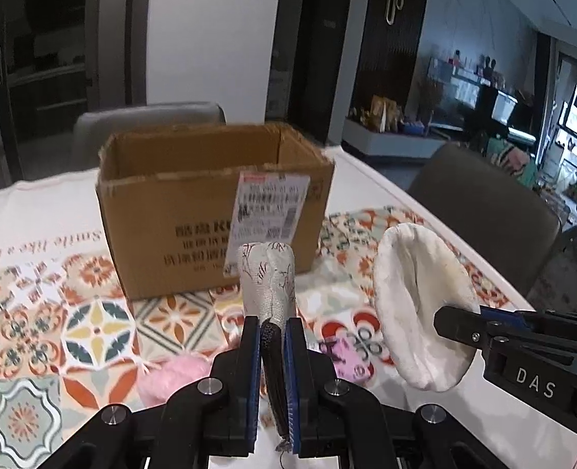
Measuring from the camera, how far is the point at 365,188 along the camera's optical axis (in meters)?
0.64

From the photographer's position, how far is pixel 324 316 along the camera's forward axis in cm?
35.0

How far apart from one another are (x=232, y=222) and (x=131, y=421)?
257 mm

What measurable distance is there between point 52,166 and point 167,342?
8.827 ft

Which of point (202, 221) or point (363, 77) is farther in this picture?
point (363, 77)

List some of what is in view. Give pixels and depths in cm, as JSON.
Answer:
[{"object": "desk", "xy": [20, 205], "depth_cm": 43.7}, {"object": "grey mitt", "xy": [269, 281], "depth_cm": 12.9}]

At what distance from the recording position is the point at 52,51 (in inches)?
88.49

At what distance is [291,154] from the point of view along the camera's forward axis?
0.41 metres

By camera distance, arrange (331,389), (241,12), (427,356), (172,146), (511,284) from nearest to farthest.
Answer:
1. (331,389)
2. (427,356)
3. (172,146)
4. (511,284)
5. (241,12)

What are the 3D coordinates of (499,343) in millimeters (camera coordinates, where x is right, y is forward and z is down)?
(93, 109, 46)

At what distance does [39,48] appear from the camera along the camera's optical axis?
2155mm

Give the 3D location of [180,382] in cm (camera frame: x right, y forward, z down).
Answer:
(-8.0, 20.6, 11.0)

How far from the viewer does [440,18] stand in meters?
2.30

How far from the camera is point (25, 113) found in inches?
87.27

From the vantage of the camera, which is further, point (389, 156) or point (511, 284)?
point (389, 156)

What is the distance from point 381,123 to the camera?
2361 millimetres

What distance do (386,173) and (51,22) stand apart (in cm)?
380.3

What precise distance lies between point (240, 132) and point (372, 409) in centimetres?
39.0
